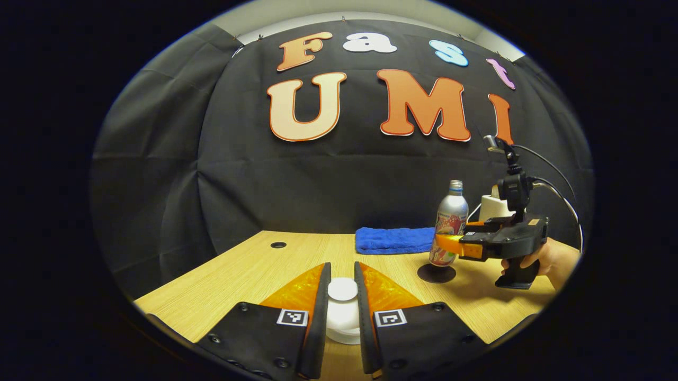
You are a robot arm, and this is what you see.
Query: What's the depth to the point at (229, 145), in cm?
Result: 55.5 centimeters, roughly.
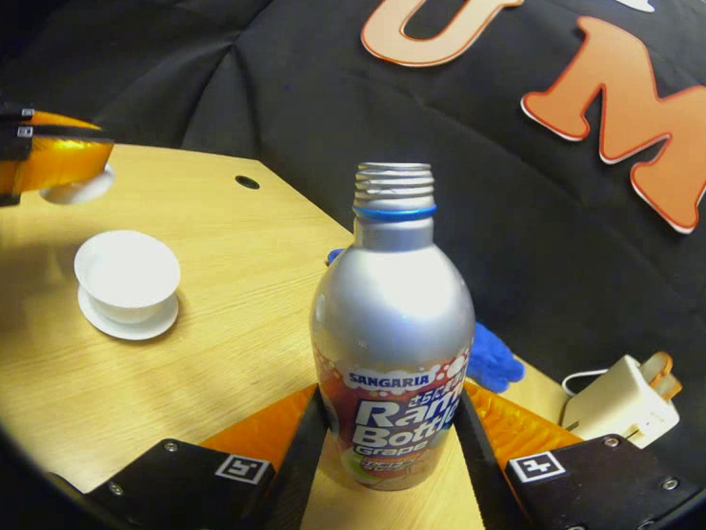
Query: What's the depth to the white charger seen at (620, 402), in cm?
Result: 25.0 centimeters, roughly.
